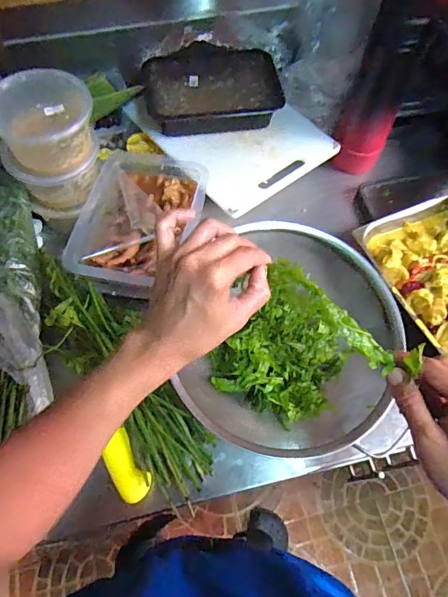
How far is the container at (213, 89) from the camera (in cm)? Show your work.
Endpoints: (143, 94), (280, 81)
Actual size ≈ 20.6 cm
Size in the image = √((280 − 143)² + (94 − 81)²) = 138 px
Focal length ≈ 420 px
Depth = focal length × actual size / size in the image = 420 × 20.6 / 138 = 62.7 cm
